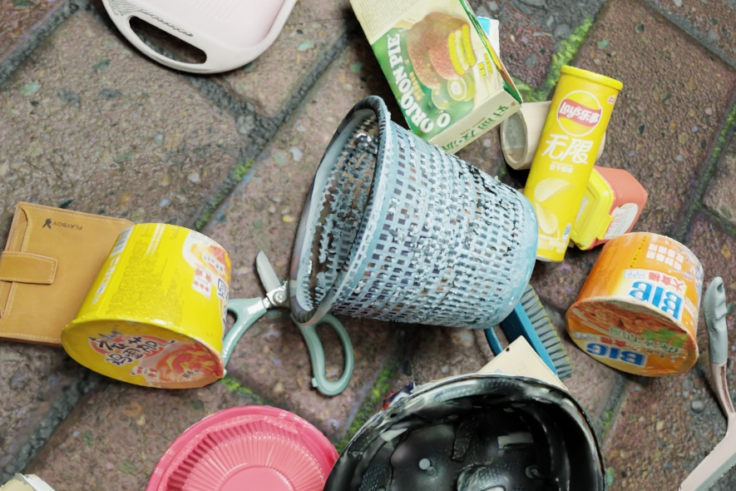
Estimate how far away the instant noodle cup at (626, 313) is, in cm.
87.6
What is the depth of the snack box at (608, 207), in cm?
91.9
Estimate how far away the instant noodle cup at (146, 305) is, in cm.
69.9
